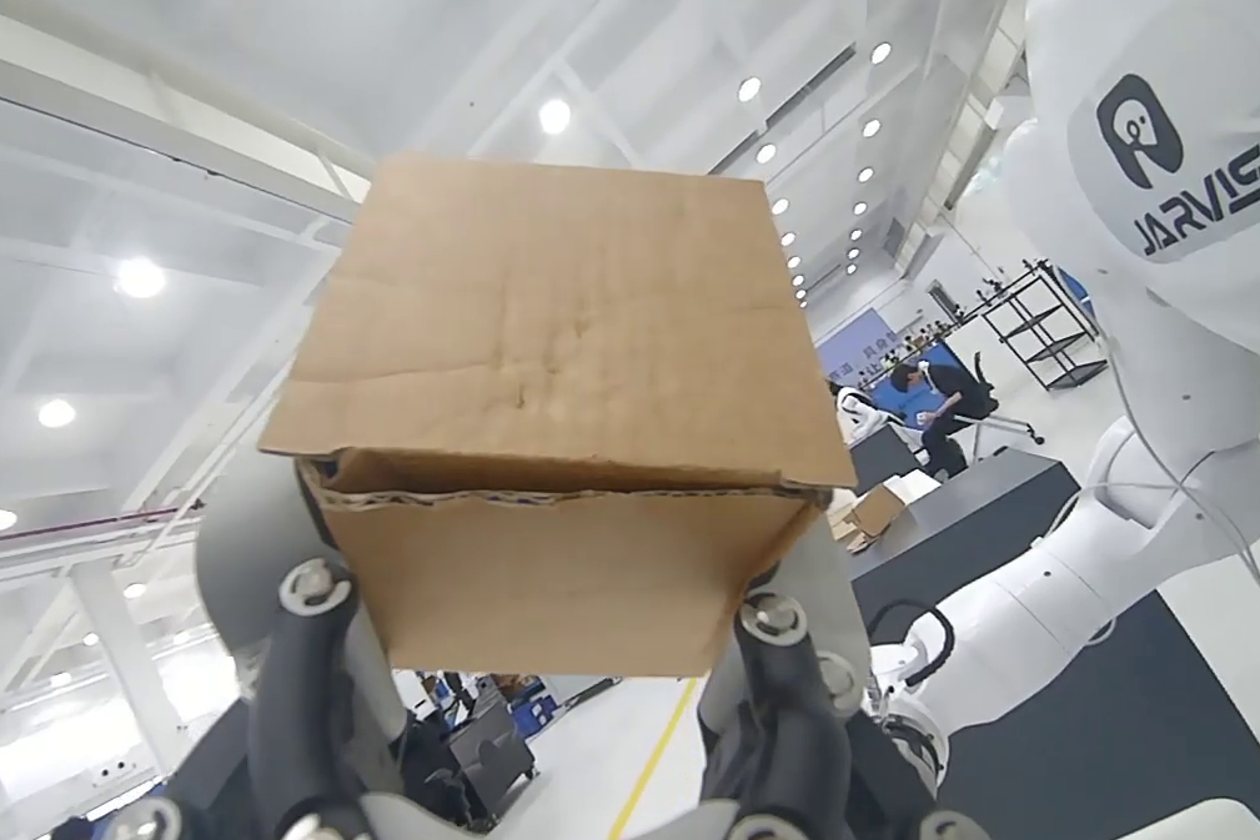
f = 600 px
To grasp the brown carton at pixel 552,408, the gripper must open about 8cm.
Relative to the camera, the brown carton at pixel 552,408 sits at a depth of 8cm.
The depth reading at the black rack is 543cm.
